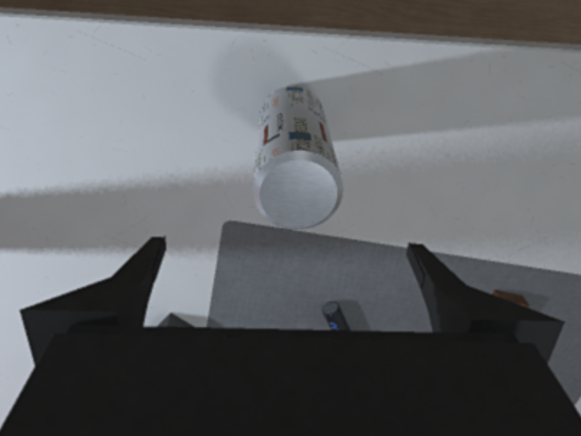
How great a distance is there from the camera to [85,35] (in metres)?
0.346

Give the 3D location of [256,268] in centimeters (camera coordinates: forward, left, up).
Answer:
(46.9, 3.4, -4.9)

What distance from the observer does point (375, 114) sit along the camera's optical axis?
387 mm

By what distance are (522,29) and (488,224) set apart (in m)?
0.979

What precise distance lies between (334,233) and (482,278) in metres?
0.160

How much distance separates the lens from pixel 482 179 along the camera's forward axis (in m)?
0.423

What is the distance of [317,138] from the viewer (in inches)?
11.22

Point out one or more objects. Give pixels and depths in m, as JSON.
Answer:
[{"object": "can", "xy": [296, 161], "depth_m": 0.261}, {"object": "battery", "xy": [334, 316], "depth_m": 0.480}]

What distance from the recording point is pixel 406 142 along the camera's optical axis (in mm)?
401

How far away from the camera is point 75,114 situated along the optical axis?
380 mm

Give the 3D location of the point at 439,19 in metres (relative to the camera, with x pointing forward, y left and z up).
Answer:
(1.168, -0.380, 0.507)

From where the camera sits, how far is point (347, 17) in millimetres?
1160

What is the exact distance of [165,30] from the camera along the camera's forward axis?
0.346 m
